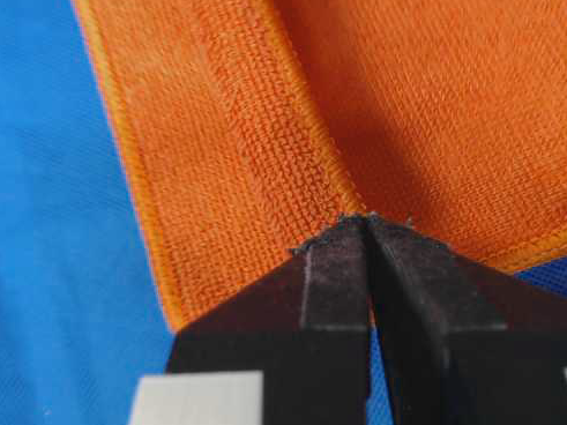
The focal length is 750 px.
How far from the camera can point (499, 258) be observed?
185mm

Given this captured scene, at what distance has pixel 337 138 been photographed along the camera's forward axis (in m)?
0.20

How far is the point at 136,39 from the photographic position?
200 mm

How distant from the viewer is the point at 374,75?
199mm

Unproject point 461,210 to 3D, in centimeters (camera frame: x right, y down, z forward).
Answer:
(4.5, 0.0, 19.0)

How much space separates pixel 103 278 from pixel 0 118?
0.06 m

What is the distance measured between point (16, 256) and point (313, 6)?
11.1 centimetres

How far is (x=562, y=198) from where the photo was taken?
18.6 centimetres

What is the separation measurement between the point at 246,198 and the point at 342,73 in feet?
0.15

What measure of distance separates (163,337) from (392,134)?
0.266 ft

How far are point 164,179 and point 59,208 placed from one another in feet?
0.14

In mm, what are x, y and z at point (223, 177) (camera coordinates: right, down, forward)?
(-15, -9, 189)

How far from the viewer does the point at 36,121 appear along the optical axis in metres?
0.22

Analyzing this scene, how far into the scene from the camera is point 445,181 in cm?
19.2

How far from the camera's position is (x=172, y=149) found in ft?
0.64

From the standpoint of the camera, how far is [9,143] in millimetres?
226

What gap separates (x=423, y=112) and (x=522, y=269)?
1.86 inches

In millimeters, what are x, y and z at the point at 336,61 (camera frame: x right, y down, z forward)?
(14, -41, 203)
